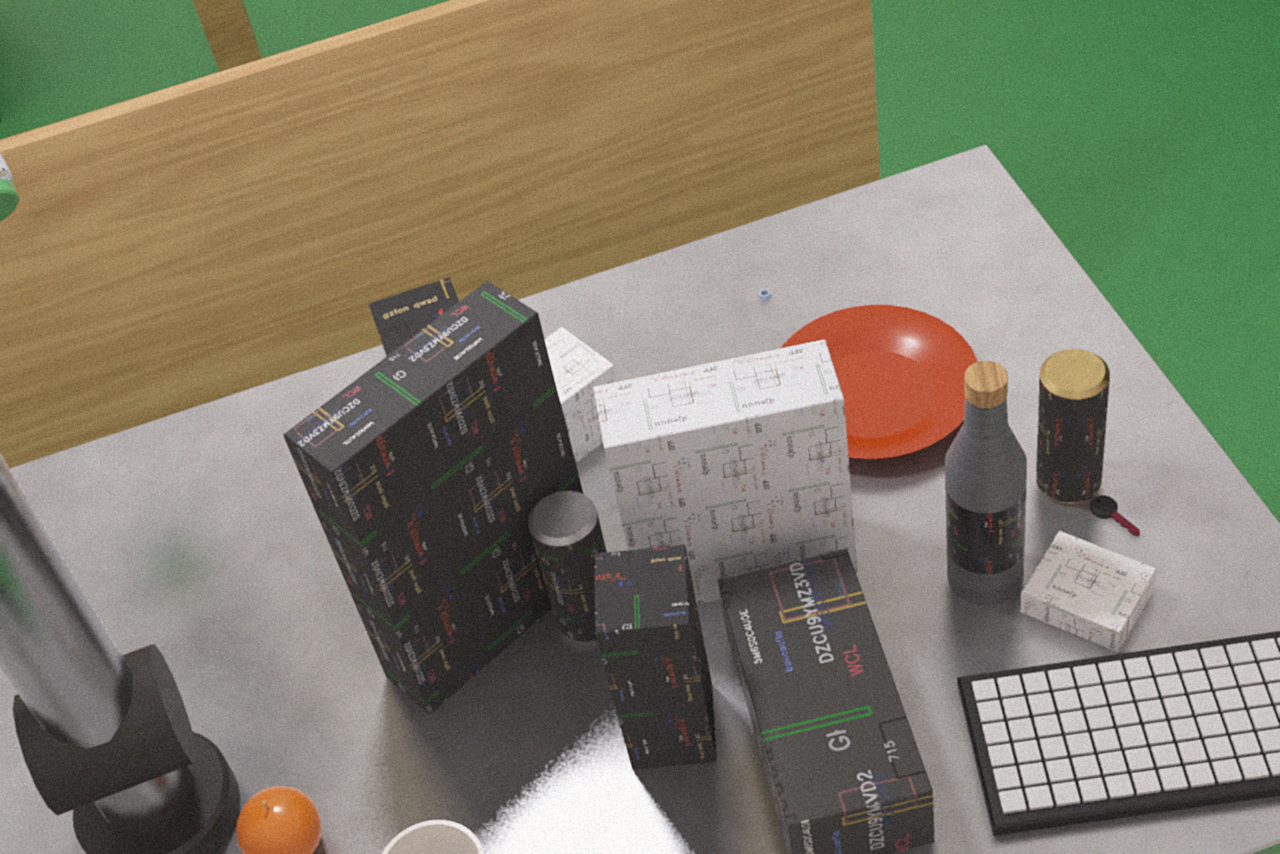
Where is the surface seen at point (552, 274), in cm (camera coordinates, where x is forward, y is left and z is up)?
(214.8, 10.4, 18.1)

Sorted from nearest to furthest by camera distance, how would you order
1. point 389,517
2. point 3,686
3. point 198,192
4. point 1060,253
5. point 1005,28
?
point 389,517 → point 3,686 → point 1060,253 → point 198,192 → point 1005,28

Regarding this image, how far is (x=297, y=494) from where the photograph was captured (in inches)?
63.07

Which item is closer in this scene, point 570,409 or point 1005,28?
point 570,409

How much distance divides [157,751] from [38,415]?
881 mm

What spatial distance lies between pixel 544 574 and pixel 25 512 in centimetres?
41.6

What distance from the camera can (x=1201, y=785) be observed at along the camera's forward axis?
1.277 m

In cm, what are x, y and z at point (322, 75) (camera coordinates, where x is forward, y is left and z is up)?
(186.1, 32.6, 36.1)

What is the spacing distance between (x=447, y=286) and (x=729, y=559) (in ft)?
1.390

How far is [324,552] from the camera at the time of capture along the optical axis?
5.094 ft

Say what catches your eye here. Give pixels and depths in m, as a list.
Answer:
- can (1071,425): 1.403 m

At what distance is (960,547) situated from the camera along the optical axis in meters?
1.382

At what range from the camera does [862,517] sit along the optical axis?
149.8 centimetres

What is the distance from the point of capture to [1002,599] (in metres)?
1.419

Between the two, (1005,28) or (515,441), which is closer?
(515,441)

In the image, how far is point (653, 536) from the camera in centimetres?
139.0

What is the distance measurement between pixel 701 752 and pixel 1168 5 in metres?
2.496

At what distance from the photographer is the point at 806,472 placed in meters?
1.362
